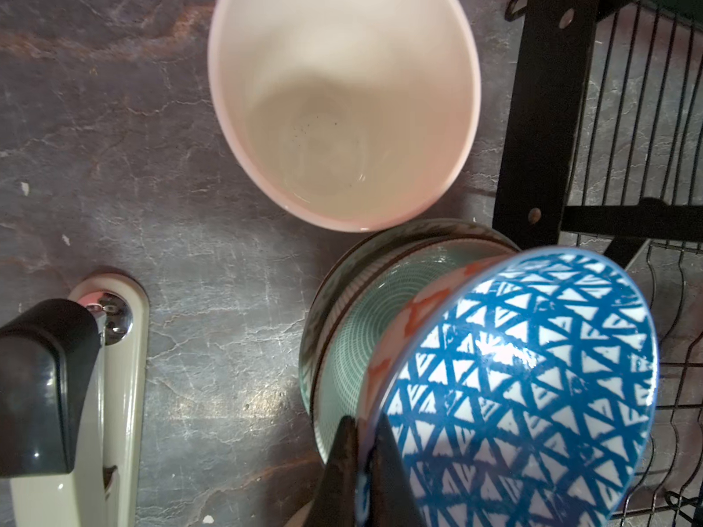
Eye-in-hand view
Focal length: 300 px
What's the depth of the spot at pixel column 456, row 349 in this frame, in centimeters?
I'd say 13.3 centimeters.
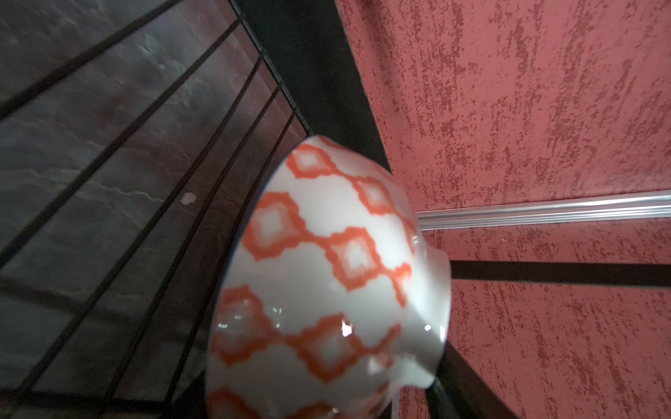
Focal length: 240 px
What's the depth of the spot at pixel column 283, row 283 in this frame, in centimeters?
I'd say 5.6 centimeters.
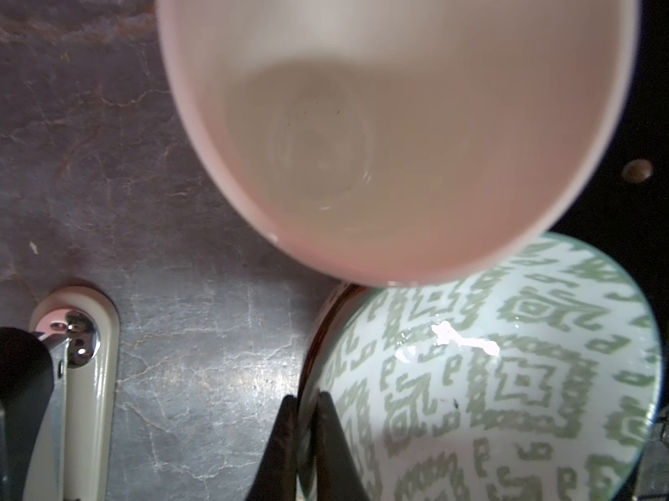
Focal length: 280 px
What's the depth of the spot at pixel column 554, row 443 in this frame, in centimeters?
I'd say 12.7 centimeters.
